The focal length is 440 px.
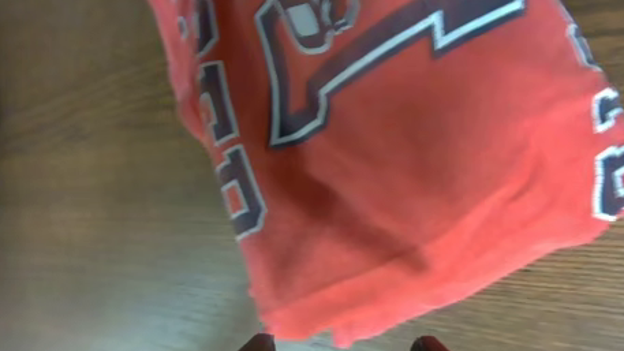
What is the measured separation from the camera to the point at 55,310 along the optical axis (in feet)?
1.360

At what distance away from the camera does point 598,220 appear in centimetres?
12.8

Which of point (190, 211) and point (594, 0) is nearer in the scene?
point (594, 0)

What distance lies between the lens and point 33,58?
385 mm

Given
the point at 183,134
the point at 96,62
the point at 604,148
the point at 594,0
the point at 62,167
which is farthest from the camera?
the point at 62,167

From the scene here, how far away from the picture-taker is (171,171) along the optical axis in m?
0.299

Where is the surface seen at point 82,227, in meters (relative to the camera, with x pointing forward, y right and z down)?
(0.371, -0.185, 0.043)

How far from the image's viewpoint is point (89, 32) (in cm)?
33.5

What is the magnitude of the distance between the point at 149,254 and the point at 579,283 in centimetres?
27.2

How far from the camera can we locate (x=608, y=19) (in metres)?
0.153

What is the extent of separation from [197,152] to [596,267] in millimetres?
222

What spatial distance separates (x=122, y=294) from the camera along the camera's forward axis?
1.140ft

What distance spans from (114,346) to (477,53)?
0.360 m

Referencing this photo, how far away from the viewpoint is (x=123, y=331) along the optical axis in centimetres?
35.3

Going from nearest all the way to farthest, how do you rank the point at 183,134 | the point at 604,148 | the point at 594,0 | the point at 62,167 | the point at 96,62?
1. the point at 604,148
2. the point at 594,0
3. the point at 183,134
4. the point at 96,62
5. the point at 62,167

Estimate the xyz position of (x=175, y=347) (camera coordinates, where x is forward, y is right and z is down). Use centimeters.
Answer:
(31.7, -9.7, 12.3)

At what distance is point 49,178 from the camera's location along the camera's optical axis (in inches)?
15.42

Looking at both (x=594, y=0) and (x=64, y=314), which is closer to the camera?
(x=594, y=0)

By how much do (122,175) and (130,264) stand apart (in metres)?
0.067

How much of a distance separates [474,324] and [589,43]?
4.86 inches

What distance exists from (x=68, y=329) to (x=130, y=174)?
182mm

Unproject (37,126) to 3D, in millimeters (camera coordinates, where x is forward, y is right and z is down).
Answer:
(393, -232, -41)

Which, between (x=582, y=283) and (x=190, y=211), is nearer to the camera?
(x=582, y=283)
